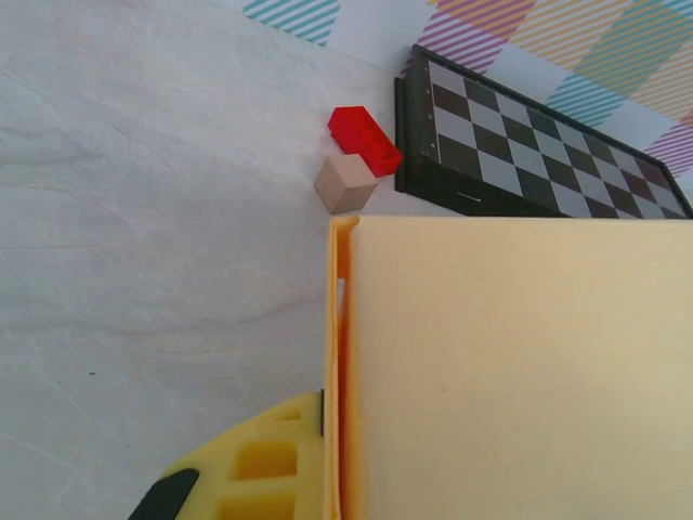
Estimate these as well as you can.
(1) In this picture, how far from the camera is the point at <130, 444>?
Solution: About 7.3 in.
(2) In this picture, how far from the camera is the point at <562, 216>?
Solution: About 14.8 in.
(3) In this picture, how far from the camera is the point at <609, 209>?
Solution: About 15.8 in.
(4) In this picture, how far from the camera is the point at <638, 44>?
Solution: About 17.5 in.
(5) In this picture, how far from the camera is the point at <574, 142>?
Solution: About 17.9 in.
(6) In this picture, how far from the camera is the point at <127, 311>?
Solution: About 8.5 in.
